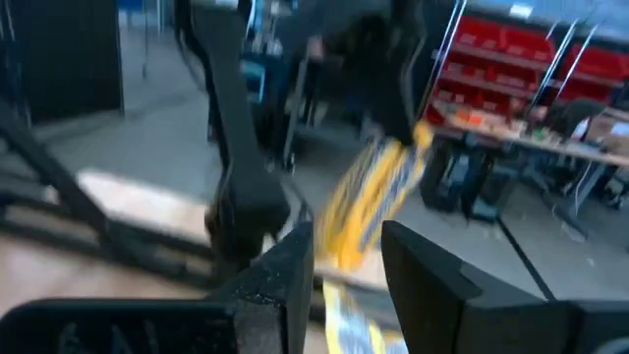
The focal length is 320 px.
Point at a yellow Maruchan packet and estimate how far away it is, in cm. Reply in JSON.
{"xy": [383, 176], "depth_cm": 22.4}
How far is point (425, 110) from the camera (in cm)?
388.7
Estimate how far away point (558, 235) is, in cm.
263.3
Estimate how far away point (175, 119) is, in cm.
313.3
